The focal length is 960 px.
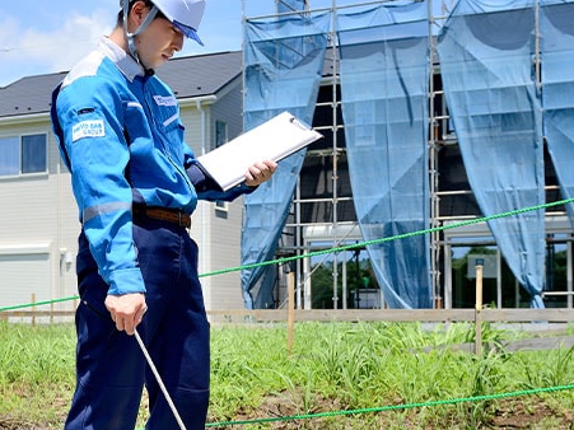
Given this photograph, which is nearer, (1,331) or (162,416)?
(162,416)

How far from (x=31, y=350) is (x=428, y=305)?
1234 cm

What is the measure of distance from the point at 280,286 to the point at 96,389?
20.4 meters

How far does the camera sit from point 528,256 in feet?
65.6

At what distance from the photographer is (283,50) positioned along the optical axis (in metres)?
22.7

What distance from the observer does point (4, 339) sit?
38.8 feet

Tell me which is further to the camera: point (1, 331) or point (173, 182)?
point (1, 331)

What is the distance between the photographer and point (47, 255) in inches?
923

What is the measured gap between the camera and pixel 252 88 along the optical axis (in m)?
22.8

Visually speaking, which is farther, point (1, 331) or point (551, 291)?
point (551, 291)

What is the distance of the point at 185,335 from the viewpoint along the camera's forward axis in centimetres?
347

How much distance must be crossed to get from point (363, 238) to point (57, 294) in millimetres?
7495

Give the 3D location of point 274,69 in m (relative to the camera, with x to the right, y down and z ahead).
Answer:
(-0.31, -3.41, 22.70)

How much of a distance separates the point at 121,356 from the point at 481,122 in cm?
1809

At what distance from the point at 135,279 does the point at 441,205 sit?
1980 cm

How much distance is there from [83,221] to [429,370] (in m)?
4.01

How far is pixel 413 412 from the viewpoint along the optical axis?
591 centimetres

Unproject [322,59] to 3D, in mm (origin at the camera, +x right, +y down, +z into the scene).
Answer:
(800, -3569, 22324)

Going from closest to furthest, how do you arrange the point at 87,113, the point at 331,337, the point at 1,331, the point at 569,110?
the point at 87,113 → the point at 331,337 → the point at 1,331 → the point at 569,110

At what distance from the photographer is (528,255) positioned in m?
20.0

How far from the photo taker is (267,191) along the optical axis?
2243 cm

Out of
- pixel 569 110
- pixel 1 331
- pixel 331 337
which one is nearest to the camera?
pixel 331 337

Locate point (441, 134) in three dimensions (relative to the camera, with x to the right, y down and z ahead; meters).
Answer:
(3.52, -1.85, 22.60)
